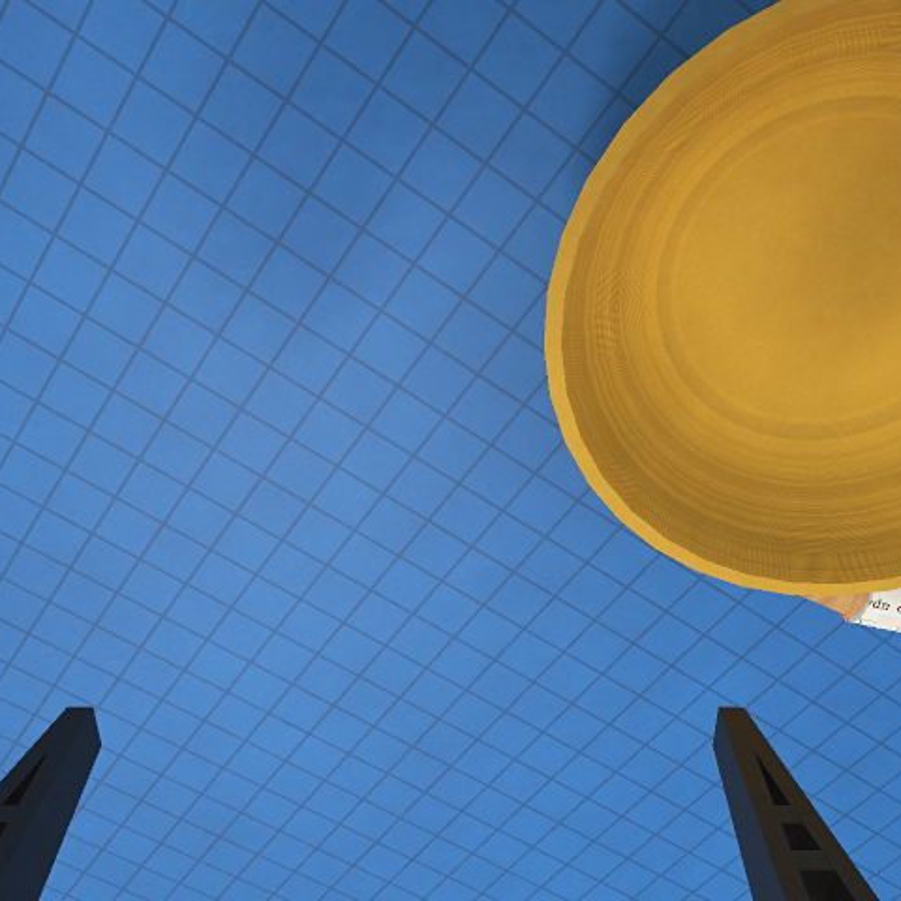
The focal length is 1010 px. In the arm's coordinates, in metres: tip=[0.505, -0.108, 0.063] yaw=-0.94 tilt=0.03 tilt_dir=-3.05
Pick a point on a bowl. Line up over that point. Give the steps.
Bowl: at (834, 297)
Where the gripper would land: (432, 471)
Offset right in the image ≈ 0.081 m
Offset up in the image ≈ 0.043 m
Image right, in the arm's axes = (cos(yaw), sin(yaw)) = (cos(-0.94), sin(-0.94)) = (0.590, -0.808)
Image up, in the arm's axes = (-sin(yaw), cos(yaw)) = (0.808, 0.590)
Move = offset right × image right + offset up × image up = 0.081 × (0.590, -0.808) + 0.043 × (0.808, 0.590) = (0.083, -0.040) m
Goal = tip + move = (0.505, -0.108) + (0.083, -0.040) = (0.588, -0.148) m
Distance to move = √(0.083² + (-0.040)²) = 0.092 m
Lined up before moving (within 0.02 m)? 0.092 ≥ 0.02, so no
